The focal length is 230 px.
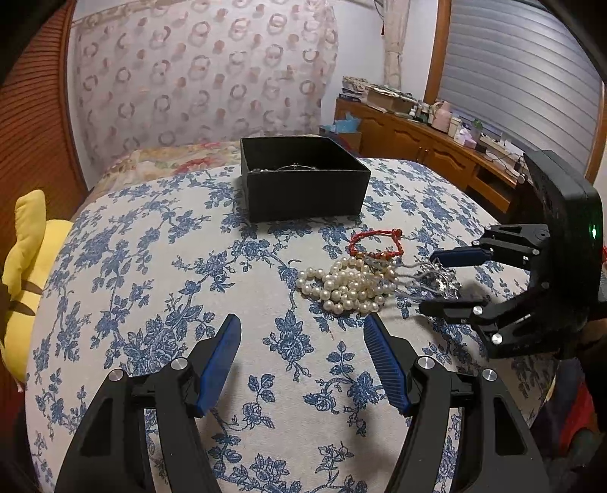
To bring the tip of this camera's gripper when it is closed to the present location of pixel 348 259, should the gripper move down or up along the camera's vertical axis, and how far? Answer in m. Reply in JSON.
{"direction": "up", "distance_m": 0.034}

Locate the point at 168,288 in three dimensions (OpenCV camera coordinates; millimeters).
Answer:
(-109, 25, 166)

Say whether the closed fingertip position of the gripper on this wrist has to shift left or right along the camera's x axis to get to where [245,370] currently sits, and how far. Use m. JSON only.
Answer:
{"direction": "left", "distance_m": 0.035}

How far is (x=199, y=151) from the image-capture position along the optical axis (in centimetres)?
111.1

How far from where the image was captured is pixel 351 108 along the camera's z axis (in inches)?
70.38

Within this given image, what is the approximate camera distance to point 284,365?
0.445 feet

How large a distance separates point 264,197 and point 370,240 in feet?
0.378

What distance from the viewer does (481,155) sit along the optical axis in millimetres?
1049

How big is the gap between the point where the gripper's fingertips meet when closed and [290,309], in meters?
0.038

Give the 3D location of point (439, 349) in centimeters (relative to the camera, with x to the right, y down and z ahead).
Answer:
(10.5, 7.1, 14.8)

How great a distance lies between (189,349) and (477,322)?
0.646 ft

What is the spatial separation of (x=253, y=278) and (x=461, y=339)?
182mm

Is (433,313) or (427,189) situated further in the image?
(427,189)

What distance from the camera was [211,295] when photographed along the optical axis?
0.549 ft

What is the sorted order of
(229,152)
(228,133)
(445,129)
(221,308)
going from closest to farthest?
(221,308) < (229,152) < (445,129) < (228,133)

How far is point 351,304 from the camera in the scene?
6.46 inches

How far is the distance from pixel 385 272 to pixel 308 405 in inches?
5.13

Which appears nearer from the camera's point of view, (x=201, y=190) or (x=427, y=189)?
(x=201, y=190)

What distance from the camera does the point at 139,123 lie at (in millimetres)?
1318

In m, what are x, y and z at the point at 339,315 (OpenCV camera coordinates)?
(0.027, 0.042, 0.167)

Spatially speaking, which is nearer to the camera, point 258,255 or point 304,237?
point 258,255

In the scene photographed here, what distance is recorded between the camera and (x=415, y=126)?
1284 mm

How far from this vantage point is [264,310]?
0.164 meters

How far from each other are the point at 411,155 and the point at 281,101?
48.03 inches

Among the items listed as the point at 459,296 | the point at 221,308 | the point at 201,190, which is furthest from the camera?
the point at 201,190

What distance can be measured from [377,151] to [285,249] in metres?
1.812

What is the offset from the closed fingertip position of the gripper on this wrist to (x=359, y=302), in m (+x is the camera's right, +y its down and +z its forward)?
(0.043, -0.001, 0.041)
